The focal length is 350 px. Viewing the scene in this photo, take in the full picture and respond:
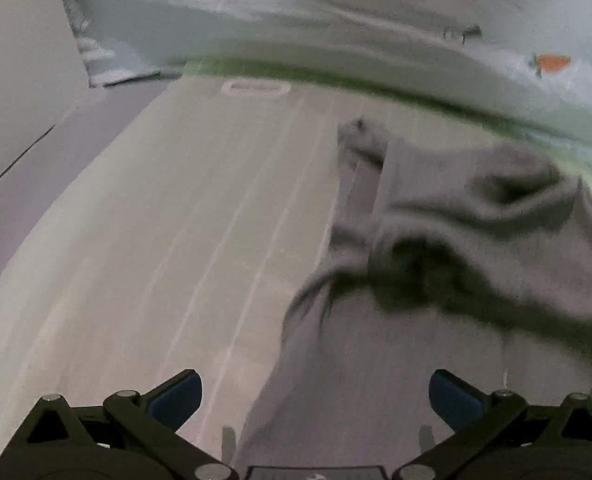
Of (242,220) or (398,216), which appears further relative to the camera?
(242,220)

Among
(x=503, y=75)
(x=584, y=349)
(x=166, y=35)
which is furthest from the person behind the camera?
(x=166, y=35)

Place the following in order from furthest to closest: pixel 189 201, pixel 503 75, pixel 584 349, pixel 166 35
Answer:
pixel 166 35, pixel 503 75, pixel 189 201, pixel 584 349

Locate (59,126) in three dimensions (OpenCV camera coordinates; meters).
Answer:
(-0.362, -0.189, 0.423)

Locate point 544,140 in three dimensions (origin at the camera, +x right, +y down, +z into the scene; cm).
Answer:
(39.5, -18.0, 44.0)

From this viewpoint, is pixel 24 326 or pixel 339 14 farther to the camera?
pixel 339 14

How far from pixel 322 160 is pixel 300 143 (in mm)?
38

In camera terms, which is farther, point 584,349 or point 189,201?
point 189,201

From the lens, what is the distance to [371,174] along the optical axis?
11.68 inches

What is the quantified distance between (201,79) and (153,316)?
1.343ft

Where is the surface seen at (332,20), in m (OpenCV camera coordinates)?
(0.044, -0.298, 0.396)

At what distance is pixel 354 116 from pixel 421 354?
1.043 ft

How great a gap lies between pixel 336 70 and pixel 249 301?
1.269ft

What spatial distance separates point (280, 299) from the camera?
0.750 ft

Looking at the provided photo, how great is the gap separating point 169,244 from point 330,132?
0.225 meters

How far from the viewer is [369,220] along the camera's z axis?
24.7 centimetres

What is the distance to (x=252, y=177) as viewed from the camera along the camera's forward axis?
320 millimetres

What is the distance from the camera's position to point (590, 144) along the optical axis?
0.412m

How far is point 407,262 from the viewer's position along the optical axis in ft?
0.688

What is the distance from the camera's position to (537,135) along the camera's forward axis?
0.439 m

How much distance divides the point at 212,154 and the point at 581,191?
37.5 cm

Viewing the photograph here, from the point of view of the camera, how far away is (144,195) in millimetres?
302

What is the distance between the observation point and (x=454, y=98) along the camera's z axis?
17.30 inches
